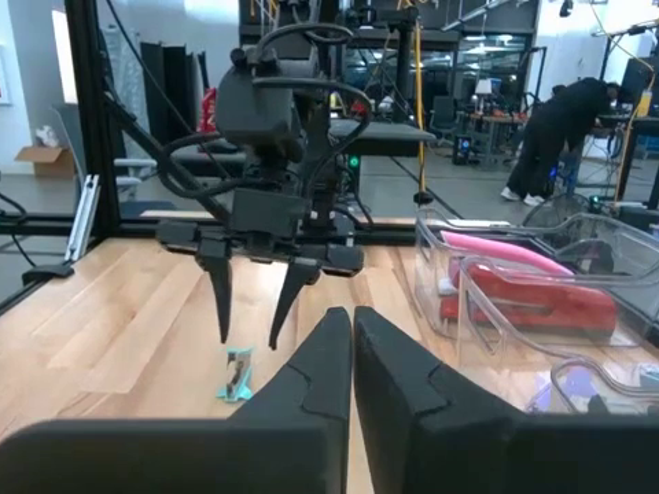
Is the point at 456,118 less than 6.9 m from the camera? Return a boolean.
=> True
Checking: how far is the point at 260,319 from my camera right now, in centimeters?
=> It's 50.6 cm away.
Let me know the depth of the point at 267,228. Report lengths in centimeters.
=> Close to 36.0 cm.
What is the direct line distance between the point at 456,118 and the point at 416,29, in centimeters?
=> Roughly 401.3 cm in a straight line.
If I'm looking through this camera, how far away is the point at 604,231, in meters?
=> Its depth is about 0.663 m.
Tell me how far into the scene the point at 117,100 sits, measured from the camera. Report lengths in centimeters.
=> Somewhere near 69.4 cm.
